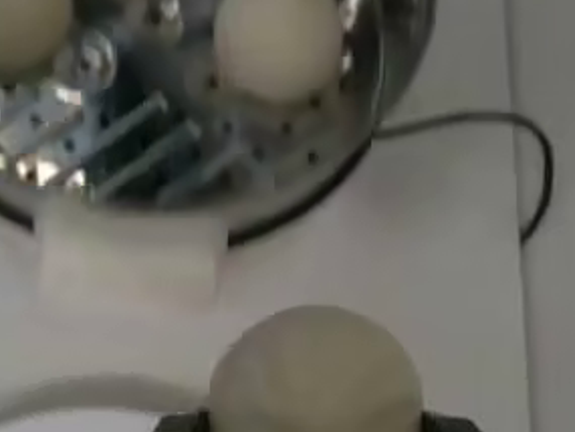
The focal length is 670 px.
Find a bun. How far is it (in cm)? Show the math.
Pixel: (315, 390)
Edges: (208, 396), (422, 396)
Size in pixels = 422 − 208 = 214 px
Real size ≈ 7.4 cm
Depth = focal length × real size / size in pixels = 670 × 7.4 / 214 = 23.2 cm
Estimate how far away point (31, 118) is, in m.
0.359
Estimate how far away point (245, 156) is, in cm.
37.8
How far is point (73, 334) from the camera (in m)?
0.475
